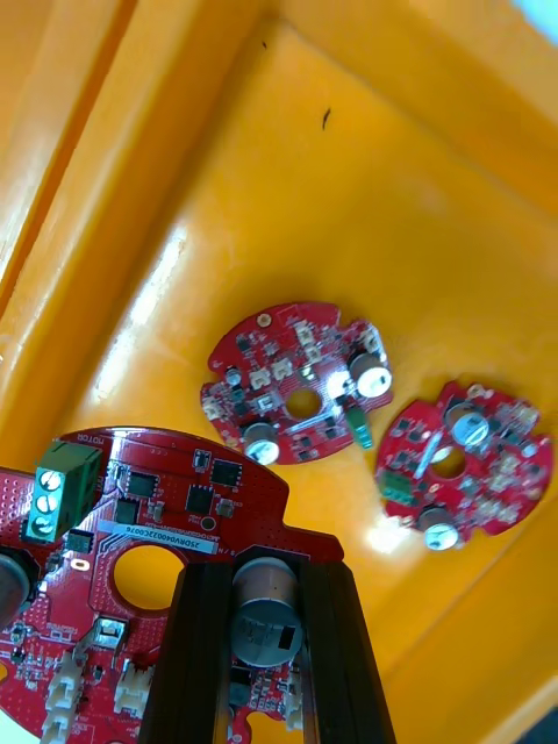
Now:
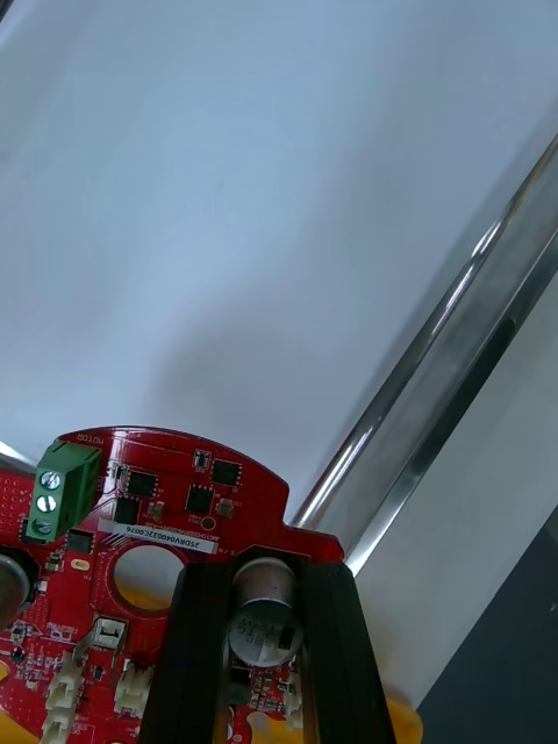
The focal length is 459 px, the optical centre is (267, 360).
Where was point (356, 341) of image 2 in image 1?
out of view
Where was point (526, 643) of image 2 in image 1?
out of view
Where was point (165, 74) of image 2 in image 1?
out of view
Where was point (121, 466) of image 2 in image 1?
moved
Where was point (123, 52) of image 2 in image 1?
out of view
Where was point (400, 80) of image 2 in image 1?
out of view
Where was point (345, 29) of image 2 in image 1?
out of view
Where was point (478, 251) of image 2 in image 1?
out of view
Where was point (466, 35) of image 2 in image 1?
out of view
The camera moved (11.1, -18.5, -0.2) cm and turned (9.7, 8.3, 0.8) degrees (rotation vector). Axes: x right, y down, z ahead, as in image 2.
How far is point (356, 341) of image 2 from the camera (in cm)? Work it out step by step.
Same point in image 1: out of view, so can't triangulate
Depth ≈ 21.5 cm
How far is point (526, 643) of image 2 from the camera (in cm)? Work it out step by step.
Same point in image 1: out of view, so can't triangulate
Depth ≈ 26.9 cm
